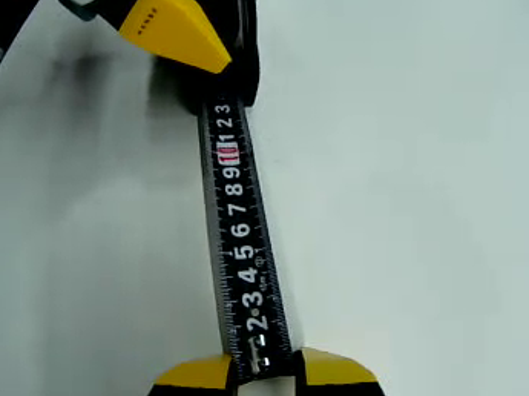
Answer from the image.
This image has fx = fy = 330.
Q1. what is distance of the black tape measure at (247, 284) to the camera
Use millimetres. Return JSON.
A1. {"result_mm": 123}

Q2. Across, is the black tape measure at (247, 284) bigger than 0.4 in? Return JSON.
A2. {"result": true}

